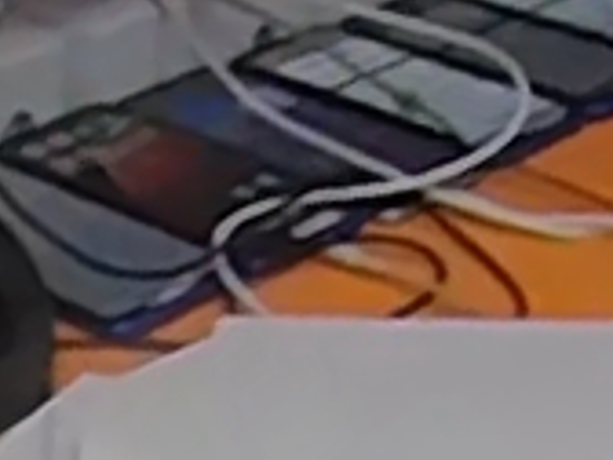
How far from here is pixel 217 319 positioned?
78.8cm

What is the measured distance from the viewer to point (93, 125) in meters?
0.94

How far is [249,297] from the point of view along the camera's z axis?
80.7 centimetres

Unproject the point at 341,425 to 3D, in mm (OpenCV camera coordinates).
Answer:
(11, 65, 684)

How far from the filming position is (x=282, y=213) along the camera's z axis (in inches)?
33.30

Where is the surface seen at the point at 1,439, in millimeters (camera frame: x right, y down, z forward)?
(-100, 70, 669)

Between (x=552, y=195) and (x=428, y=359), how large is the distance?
8.13 inches

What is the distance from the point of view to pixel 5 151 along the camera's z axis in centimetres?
92.1

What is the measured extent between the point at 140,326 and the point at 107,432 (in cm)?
12.5

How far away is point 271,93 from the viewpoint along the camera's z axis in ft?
3.16

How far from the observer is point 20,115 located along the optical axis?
931 millimetres

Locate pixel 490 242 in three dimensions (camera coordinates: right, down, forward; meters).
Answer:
(0.075, 0.005, 0.856)

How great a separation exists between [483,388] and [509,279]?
0.13m

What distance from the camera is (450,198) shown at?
883 millimetres

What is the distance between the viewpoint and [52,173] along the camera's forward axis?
35.48 inches
